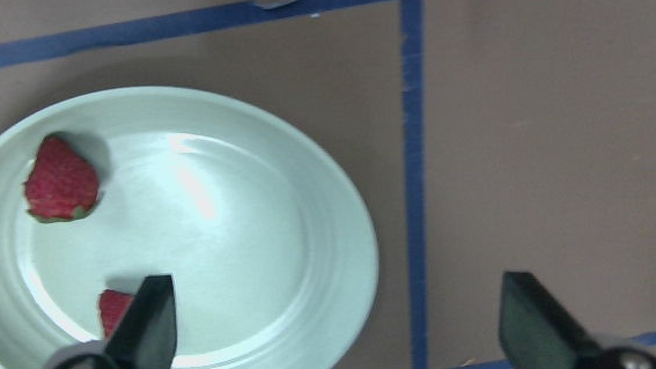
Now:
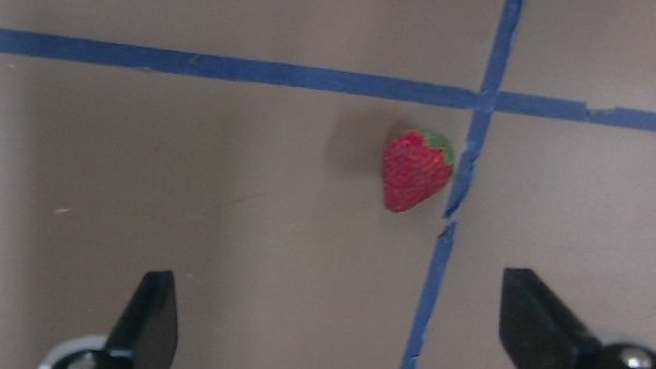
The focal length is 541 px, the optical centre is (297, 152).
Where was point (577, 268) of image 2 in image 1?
out of view
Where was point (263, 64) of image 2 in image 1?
out of view
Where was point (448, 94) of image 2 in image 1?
out of view
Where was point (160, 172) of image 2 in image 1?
[613, 64]
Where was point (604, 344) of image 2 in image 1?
on the gripper
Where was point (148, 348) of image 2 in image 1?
on the gripper
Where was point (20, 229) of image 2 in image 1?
[483, 151]
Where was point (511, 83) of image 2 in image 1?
out of view
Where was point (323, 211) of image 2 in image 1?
out of view
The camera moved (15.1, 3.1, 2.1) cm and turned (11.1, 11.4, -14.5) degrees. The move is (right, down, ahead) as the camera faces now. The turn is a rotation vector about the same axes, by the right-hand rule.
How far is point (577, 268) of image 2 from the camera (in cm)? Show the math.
Same point in image 1: out of view, so can't triangulate
Depth by eye: about 29.9 cm
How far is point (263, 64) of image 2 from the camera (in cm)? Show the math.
Same point in image 1: out of view, so can't triangulate
Depth by eye: about 23.4 cm
